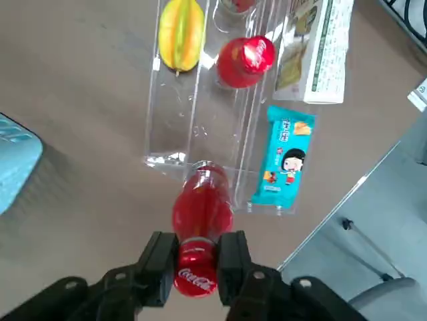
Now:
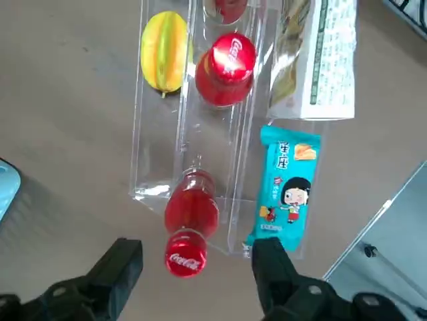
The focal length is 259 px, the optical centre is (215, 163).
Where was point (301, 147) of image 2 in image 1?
[300, 124]
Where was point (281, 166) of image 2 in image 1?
[283, 139]
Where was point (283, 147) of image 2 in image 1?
[286, 124]
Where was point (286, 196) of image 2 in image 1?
[285, 163]
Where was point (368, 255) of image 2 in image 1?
[345, 228]
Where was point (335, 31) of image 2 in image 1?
[334, 37]
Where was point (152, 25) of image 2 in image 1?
[171, 9]
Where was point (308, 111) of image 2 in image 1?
[309, 96]
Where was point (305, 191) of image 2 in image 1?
[301, 160]
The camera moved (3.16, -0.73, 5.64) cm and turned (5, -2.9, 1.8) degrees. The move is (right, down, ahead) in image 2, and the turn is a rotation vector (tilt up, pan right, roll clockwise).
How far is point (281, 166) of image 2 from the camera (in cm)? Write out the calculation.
In image 1: (283, 139)
Lens distortion: small
With the camera's turn undone = (283, 139) rotated by (-5, 2.9, -1.8) degrees = (296, 159)
Parallax in x = 296 − 281 = 15 px
Pixels from centre = 296 − 215 = 81 px
Depth = (focal length × move right − pixels from centre × move ahead) ÷ parallax = (259 × 3.16 − 81 × 5.64) ÷ 15 = (818.44 − 456.84) ÷ 15 = 361.6 ÷ 15 = 24.1 cm
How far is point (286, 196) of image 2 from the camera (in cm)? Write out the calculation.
In image 1: (285, 163)
Lens distortion: small
With the camera's turn undone = (285, 163) rotated by (-5, 2.9, -1.8) degrees = (300, 183)
Parallax in x = 300 − 286 = 14 px
Pixels from centre = 300 − 215 = 85 px
Depth = (focal length × move right − pixels from centre × move ahead) ÷ parallax = (259 × 3.16 − 85 × 5.64) ÷ 14 = (818.44 − 479.4) ÷ 14 = 339.04 ÷ 14 = 24.2 cm
